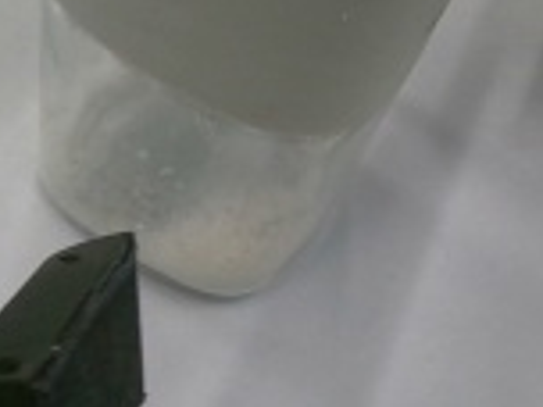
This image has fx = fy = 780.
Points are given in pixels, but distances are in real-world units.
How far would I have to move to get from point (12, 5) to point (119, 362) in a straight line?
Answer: 174 millimetres
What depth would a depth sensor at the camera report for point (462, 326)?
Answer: 213 millimetres
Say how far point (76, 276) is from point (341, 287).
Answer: 125 millimetres
